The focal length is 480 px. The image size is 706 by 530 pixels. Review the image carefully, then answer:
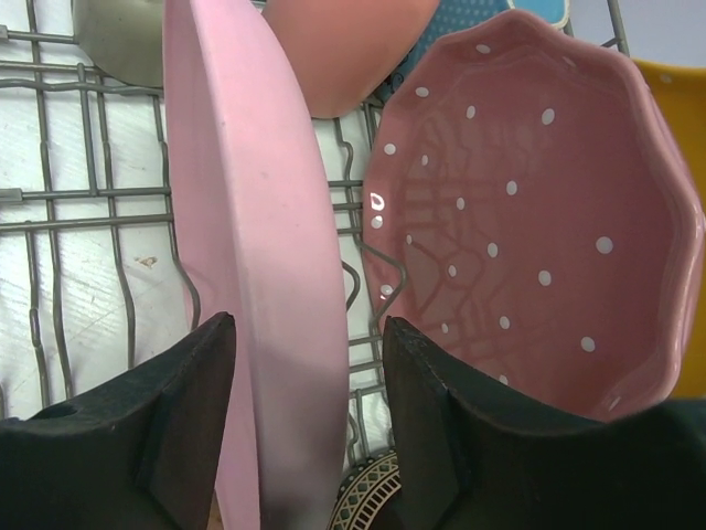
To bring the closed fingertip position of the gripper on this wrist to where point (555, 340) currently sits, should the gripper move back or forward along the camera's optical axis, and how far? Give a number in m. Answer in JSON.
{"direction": "forward", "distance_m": 0.054}

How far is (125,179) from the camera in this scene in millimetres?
250

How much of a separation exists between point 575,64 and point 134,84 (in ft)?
0.702

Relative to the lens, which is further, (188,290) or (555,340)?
(188,290)

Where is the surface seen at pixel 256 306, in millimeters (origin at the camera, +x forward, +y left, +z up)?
(91, 19, -8)

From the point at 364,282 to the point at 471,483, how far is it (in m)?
0.245

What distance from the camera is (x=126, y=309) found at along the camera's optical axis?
240 millimetres

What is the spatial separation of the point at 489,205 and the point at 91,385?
212mm

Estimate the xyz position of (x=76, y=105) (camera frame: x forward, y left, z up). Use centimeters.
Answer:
(24.4, 14.8, 8.5)

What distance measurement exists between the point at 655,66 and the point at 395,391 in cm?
21.0

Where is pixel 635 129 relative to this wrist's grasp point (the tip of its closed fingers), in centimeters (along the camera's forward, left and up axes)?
(0.3, -10.0, 5.9)

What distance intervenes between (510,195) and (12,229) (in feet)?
0.770

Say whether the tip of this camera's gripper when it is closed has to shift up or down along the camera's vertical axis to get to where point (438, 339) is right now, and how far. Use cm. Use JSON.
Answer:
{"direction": "down", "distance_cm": 2.4}

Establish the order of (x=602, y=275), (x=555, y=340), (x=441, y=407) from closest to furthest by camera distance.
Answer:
(x=441, y=407) → (x=602, y=275) → (x=555, y=340)

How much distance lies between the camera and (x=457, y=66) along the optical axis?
9.02 inches

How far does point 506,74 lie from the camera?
0.679 ft

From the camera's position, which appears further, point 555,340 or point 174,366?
point 555,340

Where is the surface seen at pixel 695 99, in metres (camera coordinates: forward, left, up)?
(0.226, -0.154, 0.075)

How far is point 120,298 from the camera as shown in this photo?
9.46 inches

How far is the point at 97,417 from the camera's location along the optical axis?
67 mm

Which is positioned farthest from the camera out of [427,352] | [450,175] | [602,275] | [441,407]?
[450,175]

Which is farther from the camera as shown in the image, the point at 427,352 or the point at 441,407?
the point at 427,352

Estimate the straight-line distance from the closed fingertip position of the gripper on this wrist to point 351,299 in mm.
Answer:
155

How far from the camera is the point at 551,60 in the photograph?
7.15 inches

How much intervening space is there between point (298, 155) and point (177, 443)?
0.062 m

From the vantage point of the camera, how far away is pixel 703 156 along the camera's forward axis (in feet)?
0.759

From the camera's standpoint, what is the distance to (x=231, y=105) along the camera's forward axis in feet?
0.311
